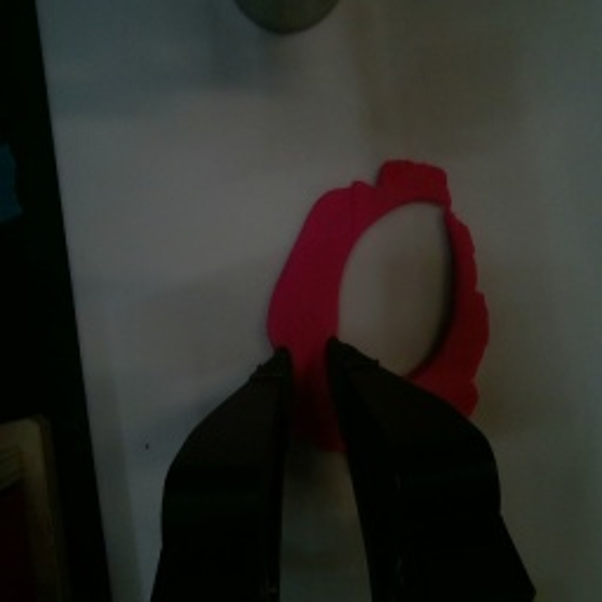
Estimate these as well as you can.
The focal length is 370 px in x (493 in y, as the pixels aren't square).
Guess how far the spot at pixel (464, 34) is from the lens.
It's about 15.4 cm away.
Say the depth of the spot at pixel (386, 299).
Roughly 14.7 cm from the viewpoint.
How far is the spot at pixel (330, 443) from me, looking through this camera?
13.7 cm, roughly.
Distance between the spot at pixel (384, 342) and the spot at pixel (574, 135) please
Best guess: 10.7 cm.
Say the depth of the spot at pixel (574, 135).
I'd estimate 15.5 cm.
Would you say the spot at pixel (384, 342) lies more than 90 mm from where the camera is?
yes
